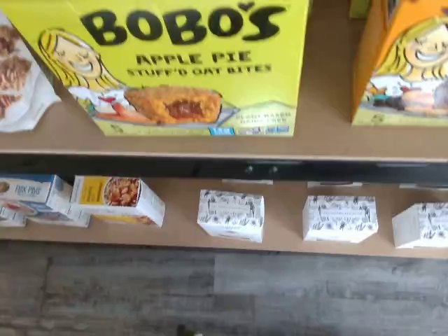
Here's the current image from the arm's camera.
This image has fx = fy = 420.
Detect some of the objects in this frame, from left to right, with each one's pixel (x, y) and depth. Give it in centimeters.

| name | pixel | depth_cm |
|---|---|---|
| white yellow food box | [8, 218] | 94.3 |
| white snack bag | [26, 93] | 32.9 |
| white yellow food box | [41, 199] | 82.3 |
| white yellow food box | [117, 199] | 81.3 |
| yellow snack box | [136, 67] | 24.9 |
| white patterned box | [221, 214] | 79.9 |
| white patterned box | [347, 219] | 77.0 |
| yellow snack box | [401, 68] | 25.0 |
| white patterned box | [422, 225] | 75.5 |

